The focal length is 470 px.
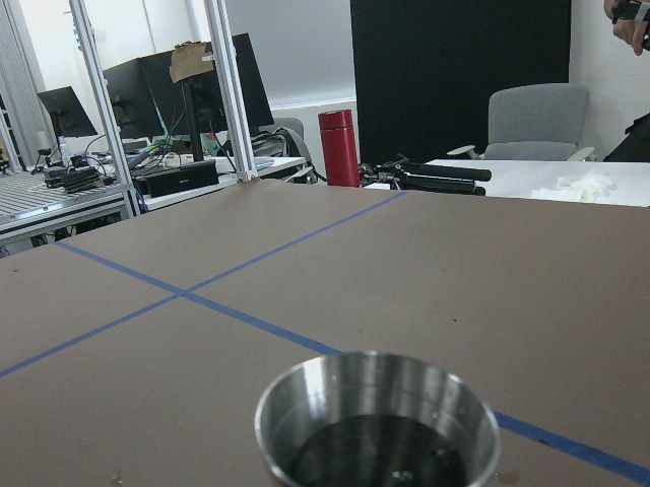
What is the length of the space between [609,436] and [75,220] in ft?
4.566

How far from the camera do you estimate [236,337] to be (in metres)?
0.376

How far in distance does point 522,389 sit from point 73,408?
0.288 metres

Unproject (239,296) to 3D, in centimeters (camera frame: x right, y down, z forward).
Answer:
(-8.2, 4.8, 45.0)

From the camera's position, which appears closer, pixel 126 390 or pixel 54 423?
pixel 54 423

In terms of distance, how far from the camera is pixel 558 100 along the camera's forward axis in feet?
6.592

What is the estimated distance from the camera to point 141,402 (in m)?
0.312

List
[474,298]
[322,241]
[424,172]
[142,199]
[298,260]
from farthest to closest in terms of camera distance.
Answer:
[142,199] > [424,172] > [322,241] > [298,260] > [474,298]

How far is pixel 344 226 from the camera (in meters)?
0.609

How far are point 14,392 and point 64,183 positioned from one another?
1.189 m

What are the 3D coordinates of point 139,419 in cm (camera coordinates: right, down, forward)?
(-11.6, 10.9, 29.5)

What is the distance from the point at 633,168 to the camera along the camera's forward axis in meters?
1.059

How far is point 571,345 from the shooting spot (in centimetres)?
30.5

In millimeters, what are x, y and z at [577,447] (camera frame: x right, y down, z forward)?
(121, 98, 227)

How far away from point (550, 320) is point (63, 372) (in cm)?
36.5

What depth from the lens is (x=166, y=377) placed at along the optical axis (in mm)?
335

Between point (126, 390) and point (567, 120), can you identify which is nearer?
point (126, 390)

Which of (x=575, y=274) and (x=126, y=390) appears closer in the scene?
(x=126, y=390)

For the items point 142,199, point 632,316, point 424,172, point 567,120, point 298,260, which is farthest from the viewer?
point 567,120

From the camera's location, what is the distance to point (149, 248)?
25.29 inches

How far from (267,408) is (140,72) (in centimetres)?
196.8

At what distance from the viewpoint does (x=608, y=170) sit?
3.508ft

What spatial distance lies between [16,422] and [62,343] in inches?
4.26
